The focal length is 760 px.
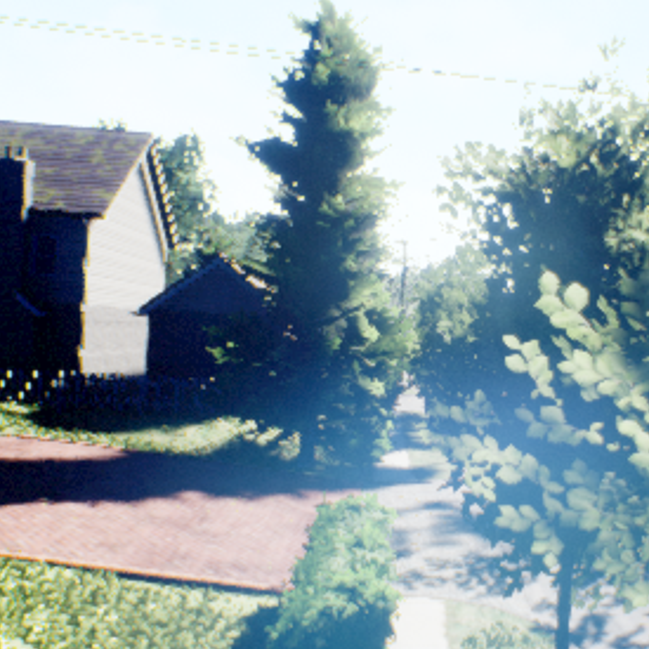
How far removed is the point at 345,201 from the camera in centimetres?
2409

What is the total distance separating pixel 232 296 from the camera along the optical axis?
30512 mm

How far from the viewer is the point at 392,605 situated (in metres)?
7.96

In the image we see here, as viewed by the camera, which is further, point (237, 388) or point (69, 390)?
point (69, 390)

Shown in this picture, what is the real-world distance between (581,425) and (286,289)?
55.2 ft

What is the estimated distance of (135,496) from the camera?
18286 mm

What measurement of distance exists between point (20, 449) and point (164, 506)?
19.7 ft

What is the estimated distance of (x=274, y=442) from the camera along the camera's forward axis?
25500 mm

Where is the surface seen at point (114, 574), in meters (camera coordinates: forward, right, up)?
(13.03, -3.26, -4.09)

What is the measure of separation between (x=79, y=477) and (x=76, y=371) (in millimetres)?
9088

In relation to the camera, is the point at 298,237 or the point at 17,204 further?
the point at 17,204

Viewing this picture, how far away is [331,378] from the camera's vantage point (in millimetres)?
22852

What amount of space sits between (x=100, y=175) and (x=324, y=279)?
14.0 m

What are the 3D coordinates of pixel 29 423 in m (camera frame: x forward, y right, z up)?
(25.61, -8.83, -3.14)

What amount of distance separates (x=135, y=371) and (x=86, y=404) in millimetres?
7307

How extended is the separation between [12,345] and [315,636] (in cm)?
2557

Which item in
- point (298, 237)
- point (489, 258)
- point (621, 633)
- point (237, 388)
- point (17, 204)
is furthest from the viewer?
point (17, 204)

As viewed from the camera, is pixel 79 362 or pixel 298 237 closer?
pixel 298 237

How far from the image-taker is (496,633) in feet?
36.8

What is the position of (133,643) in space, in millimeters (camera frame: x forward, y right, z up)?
(10520, -2410, -4225)

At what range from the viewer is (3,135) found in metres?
35.5

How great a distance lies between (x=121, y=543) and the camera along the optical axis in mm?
14809

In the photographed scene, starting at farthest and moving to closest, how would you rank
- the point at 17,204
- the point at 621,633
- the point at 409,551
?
the point at 17,204
the point at 409,551
the point at 621,633
